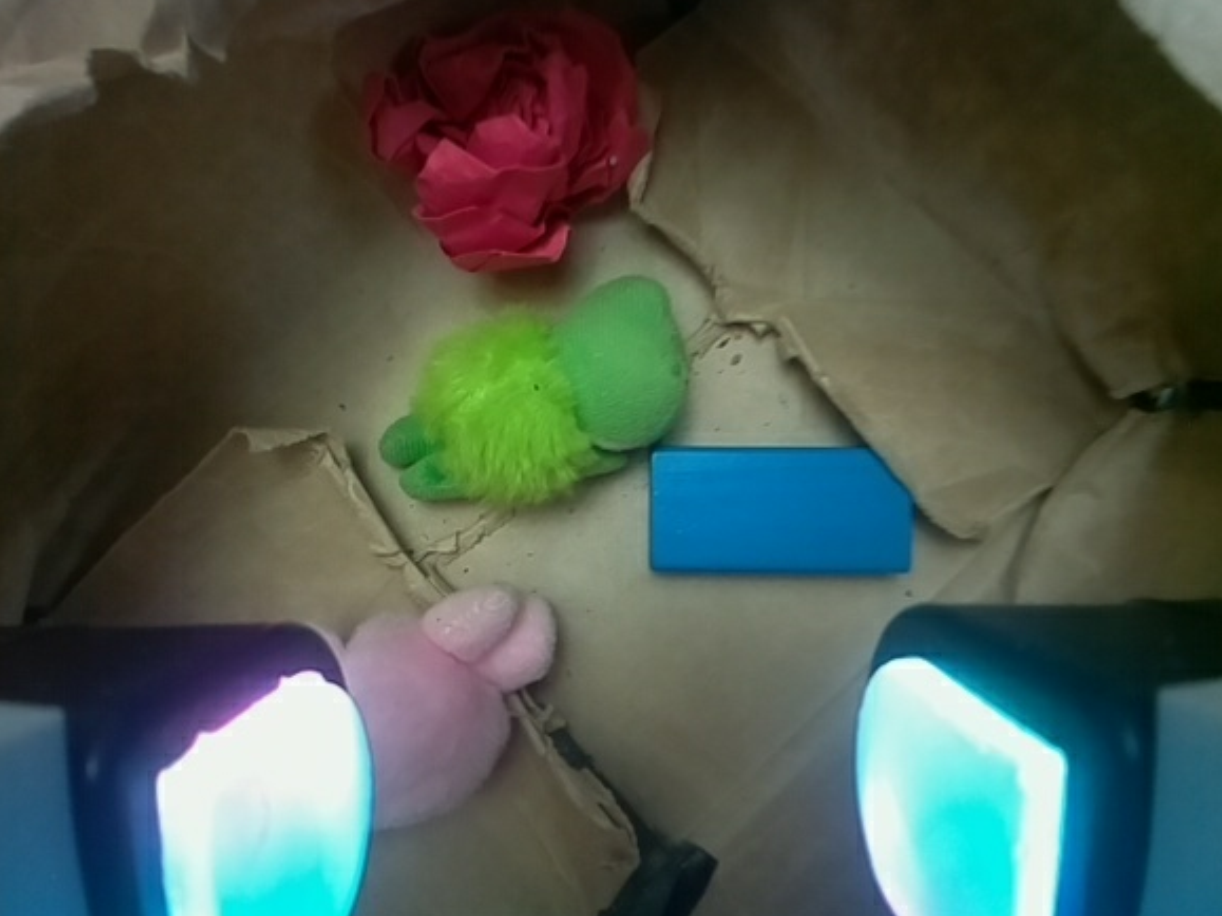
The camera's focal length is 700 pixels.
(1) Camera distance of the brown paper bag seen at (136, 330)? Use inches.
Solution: Close to 5.7 inches.
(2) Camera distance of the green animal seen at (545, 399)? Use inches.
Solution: Close to 5.4 inches.
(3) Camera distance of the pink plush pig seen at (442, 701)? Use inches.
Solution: Close to 5.1 inches.
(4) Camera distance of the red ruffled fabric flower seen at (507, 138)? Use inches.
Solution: Close to 5.0 inches.
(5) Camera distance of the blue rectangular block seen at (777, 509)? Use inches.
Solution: Close to 5.9 inches.
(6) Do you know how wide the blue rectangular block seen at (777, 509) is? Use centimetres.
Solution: Around 2.7 centimetres, I'd say.
